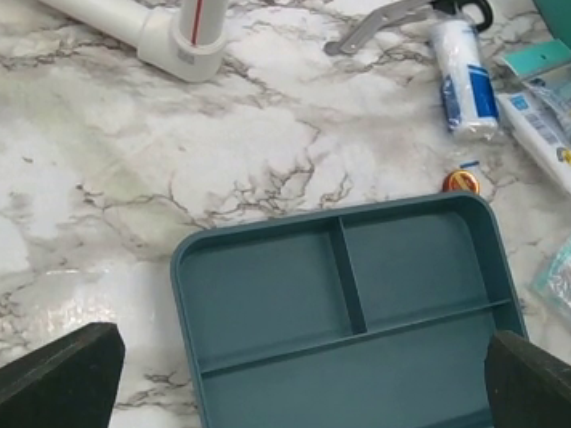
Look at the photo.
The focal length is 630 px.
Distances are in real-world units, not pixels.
Judging from the image, how far is the spot at pixel column 259, row 31 from the spot at pixel column 111, row 137? Spell it out.

thirteen centimetres

How far from the spot at pixel column 146, row 281 is the spot at pixel column 520, row 252? Spell it out.

twenty-six centimetres

Depth reading at the spot at pixel column 520, row 252? Spell it out.

forty-four centimetres

Tell me the distance from the viewpoint to the spot at pixel column 225, row 300. Spell it out.

thirty-eight centimetres

Camera-to-spot at pixel column 111, row 137 range? Spell it out.

forty centimetres

From where this photo was taken, how far away is the spot at pixel column 132, row 161? Spell it out.

forty centimetres

What's the camera's distance to the spot at pixel column 259, row 31? Spell it out.

forty-four centimetres

